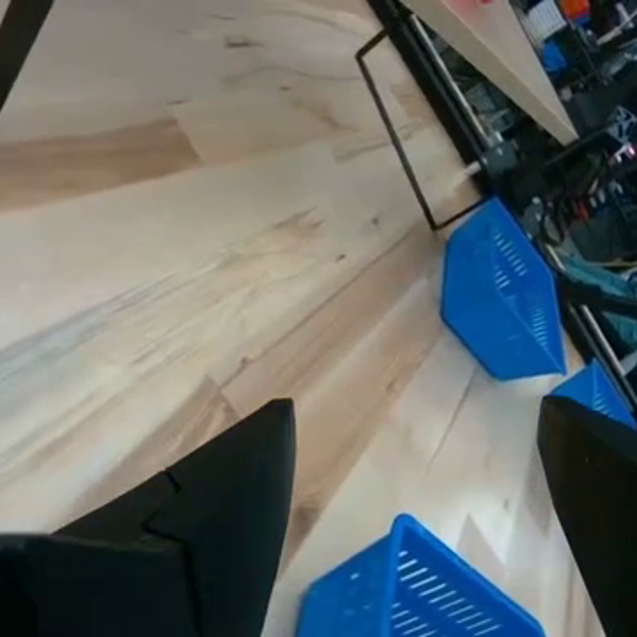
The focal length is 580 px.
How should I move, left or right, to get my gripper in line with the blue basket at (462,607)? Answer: right
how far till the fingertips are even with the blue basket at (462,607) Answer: 10.4cm
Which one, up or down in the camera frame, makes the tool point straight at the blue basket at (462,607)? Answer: down
